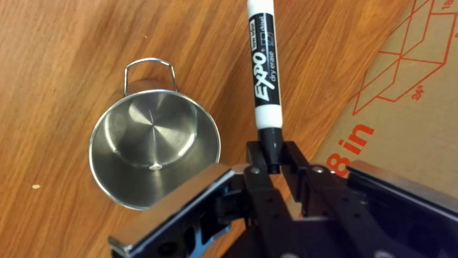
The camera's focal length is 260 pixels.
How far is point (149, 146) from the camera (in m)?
0.27
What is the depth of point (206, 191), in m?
0.11
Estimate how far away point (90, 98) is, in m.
0.24
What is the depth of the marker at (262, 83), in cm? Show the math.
Actual size ≈ 1.6 cm
Opposite edges: (253, 85), (279, 82)
Size in the image = √((279 − 253)² + (85 − 82)²) = 26 px
Depth = focal length × actual size / size in the image = 260 × 1.6 / 26 = 16.0 cm
